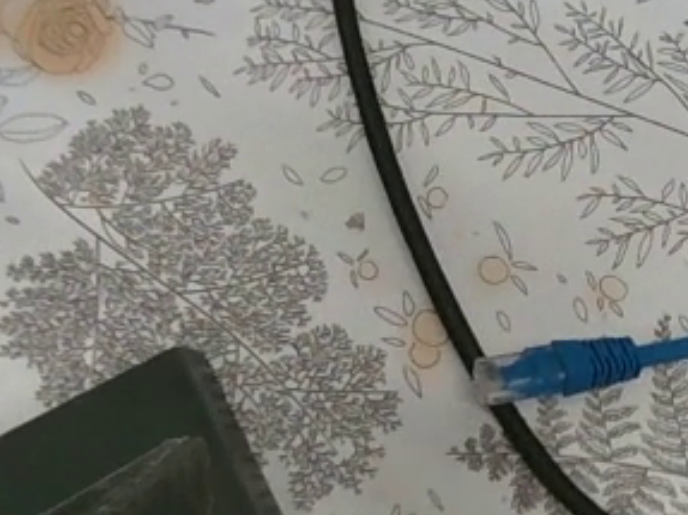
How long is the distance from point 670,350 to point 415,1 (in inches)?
4.94

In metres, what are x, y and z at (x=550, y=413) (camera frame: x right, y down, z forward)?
(0.057, 0.043, 0.254)

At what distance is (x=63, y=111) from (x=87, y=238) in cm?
3.9

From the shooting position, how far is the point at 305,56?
28.5 cm

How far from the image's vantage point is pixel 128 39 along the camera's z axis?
0.294 metres

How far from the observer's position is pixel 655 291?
25.5 centimetres

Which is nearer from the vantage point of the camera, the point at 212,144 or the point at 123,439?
the point at 123,439

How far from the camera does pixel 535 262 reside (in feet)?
0.861

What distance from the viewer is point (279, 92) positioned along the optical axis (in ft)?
0.931

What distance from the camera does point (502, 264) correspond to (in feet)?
0.865

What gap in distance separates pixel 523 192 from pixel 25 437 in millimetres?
149

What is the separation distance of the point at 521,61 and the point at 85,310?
145 mm

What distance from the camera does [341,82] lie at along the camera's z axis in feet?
0.923

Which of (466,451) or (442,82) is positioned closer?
(466,451)

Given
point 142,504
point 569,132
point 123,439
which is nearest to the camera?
point 142,504

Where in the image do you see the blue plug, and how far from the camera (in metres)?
[552,365], 0.236 metres

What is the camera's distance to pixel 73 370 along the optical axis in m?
0.278

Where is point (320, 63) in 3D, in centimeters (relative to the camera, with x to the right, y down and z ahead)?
(-0.6, -5.6, 28.3)
